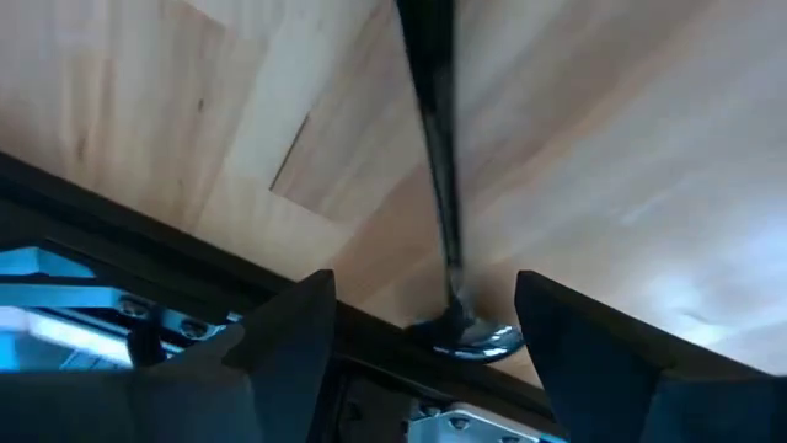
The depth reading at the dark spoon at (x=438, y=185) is 0.12m.
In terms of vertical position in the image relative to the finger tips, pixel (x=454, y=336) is further down.
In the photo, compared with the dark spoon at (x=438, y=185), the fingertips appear lower.
